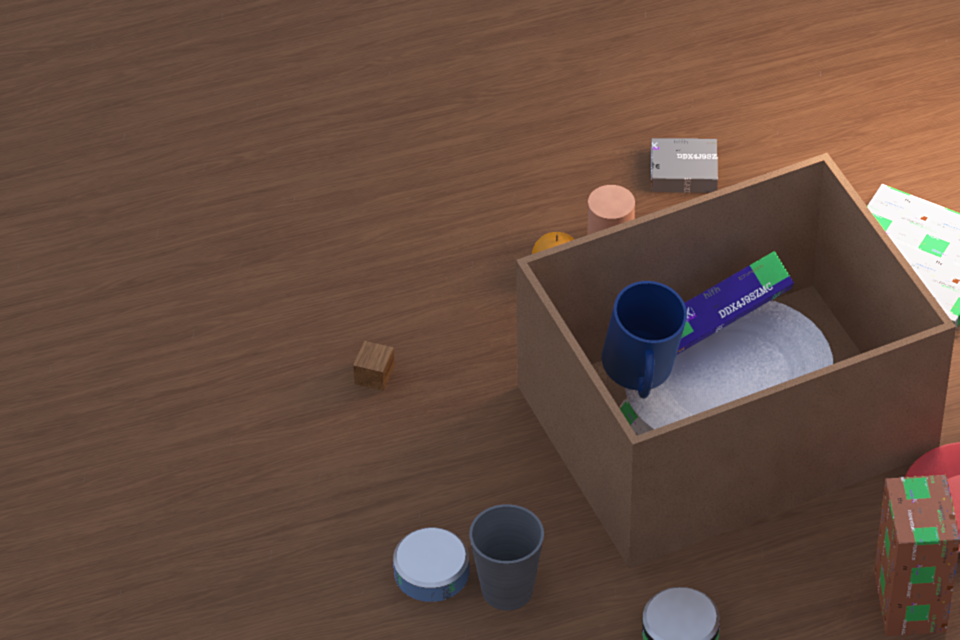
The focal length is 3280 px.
the block near <374, 365> z-depth (metres)	3.9
the box near <916, 555> camera depth (metres)	3.5
viewer distance to the spot at pixel <485, 154> (metres)	4.1
the cup near <507, 554> z-depth (metres)	3.7
sensor-to-can near <431, 564> distance (metres)	3.7
the spot at pixel <257, 596> depth from viewpoint (metres)	3.7
range the cup near <507, 554> to the can near <431, 564> (metres)	0.1
